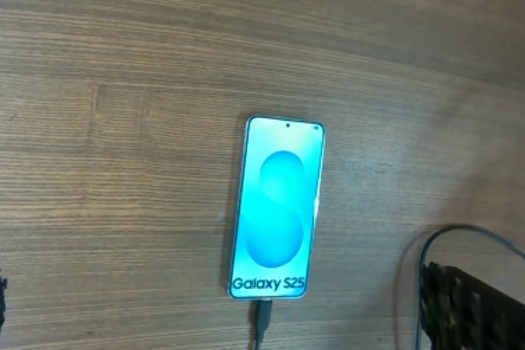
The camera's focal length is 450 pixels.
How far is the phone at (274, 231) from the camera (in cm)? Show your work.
Physical span ≈ 14.4 cm
Endpoints: (268, 295), (286, 119)
Span in the image = √((286 − 268)² + (295 − 119)²) = 177 px
Distance = focal length × physical span / span in the image = 450 × 14.4 / 177 = 36.6 cm
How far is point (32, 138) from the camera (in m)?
0.306
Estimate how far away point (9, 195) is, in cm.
30.2
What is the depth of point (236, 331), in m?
0.365
